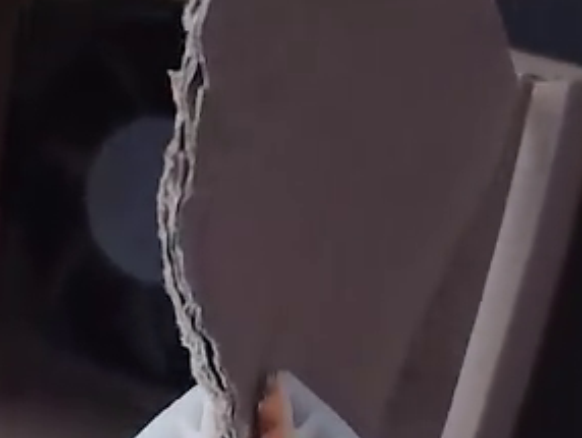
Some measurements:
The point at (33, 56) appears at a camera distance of 31.0 centimetres.
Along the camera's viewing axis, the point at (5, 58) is 31.3 centimetres out.
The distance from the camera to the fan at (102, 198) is 30.5 centimetres.
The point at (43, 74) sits 30.9 centimetres from the camera.
